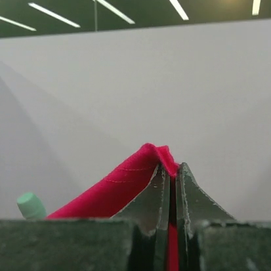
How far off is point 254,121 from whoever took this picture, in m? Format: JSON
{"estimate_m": 0.744}
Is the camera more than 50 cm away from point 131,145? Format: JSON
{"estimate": true}
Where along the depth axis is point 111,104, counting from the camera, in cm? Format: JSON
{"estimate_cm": 90.1}
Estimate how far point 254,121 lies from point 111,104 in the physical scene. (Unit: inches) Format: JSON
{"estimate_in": 17.0}
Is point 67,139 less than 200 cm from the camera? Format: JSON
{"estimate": true}
